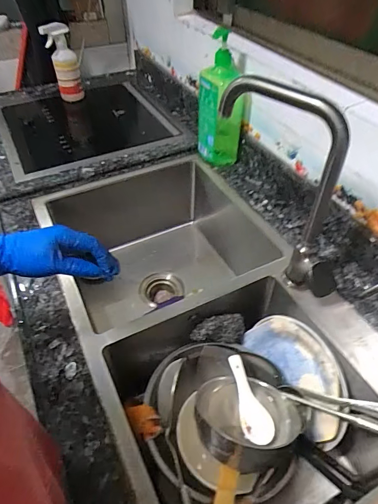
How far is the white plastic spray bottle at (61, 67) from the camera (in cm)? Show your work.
Edge pixels: (50, 22), (77, 101)
Physical span across the line of sight ≈ 23.3 cm
Span in pixels = sqrt((77 - 50)^2 + (101 - 22)^2) = 83 px
Focal length ≈ 350 px
Depth = focal length * physical span / span in pixels = 350 * 23.3 / 83 = 98.3 cm
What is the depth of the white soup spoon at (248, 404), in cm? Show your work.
Edge pixels: (231, 355), (265, 446)
Physical span across the line of sight ≈ 15.2 cm
Span in pixels = sqrt((265 - 231)^2 + (446 - 355)^2) = 97 px
Depth = focal length * physical span / span in pixels = 350 * 15.2 / 97 = 54.8 cm
